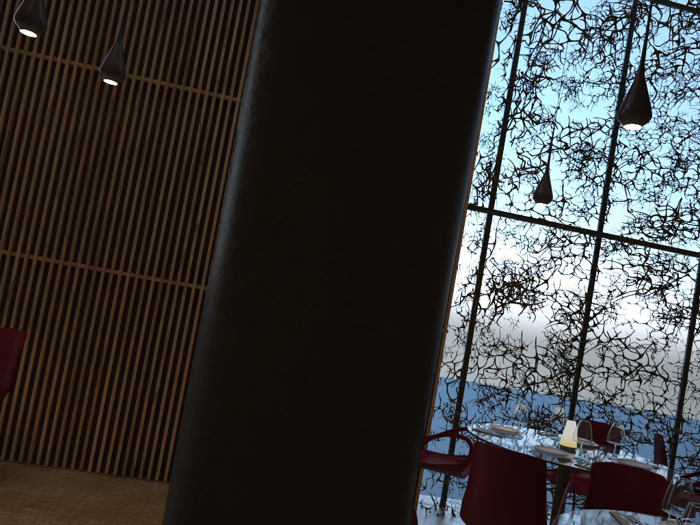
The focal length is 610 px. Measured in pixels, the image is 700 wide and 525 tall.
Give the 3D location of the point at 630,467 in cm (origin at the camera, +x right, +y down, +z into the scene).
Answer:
(181, 122, 391)

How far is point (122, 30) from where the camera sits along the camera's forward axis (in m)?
4.60

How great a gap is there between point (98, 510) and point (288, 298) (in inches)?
200

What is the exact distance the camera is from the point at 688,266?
7.28 metres

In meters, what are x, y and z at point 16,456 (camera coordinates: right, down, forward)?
(-3.15, 1.68, 5.73)

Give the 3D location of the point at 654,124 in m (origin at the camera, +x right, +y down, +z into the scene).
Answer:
(3.66, -1.86, 7.28)

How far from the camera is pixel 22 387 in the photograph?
5.75m

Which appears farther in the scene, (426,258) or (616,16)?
(616,16)

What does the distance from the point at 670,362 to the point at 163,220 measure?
5.97m

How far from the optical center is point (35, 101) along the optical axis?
231 inches

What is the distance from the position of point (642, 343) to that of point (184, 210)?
543 centimetres

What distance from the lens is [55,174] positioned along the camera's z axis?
583 cm

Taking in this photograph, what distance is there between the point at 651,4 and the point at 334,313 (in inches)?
157

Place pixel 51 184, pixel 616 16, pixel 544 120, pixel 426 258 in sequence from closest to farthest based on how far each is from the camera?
pixel 426 258 < pixel 51 184 < pixel 544 120 < pixel 616 16

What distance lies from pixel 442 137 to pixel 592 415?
7152mm

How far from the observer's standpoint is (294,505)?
60cm

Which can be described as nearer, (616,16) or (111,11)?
(111,11)

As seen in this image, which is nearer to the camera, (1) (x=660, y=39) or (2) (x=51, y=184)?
(2) (x=51, y=184)

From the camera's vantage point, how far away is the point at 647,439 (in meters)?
6.90

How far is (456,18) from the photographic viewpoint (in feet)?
2.15

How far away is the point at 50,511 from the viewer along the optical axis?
15.5 ft

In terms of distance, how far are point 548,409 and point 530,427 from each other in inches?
20.1

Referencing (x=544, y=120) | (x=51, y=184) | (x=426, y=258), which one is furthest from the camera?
(x=544, y=120)
